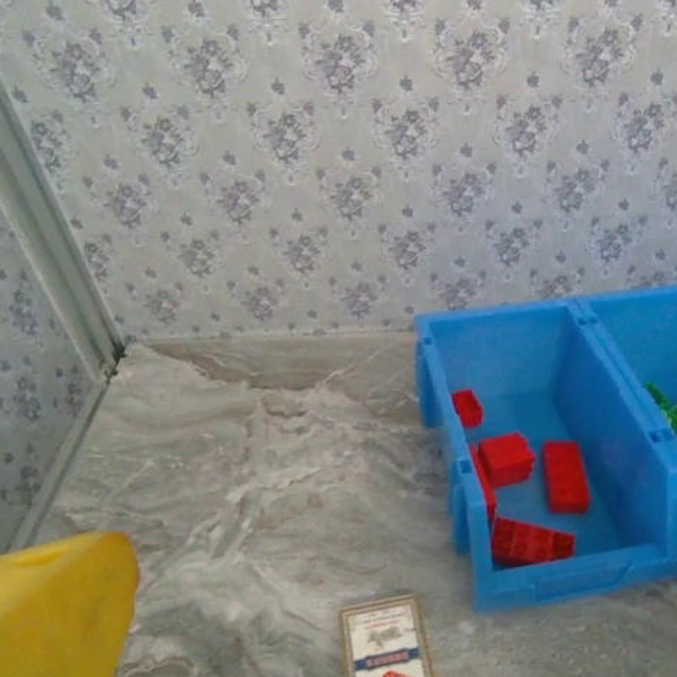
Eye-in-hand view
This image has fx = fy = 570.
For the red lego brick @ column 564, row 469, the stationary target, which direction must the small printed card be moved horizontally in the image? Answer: right
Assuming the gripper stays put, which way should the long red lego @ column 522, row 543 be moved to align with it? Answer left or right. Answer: left
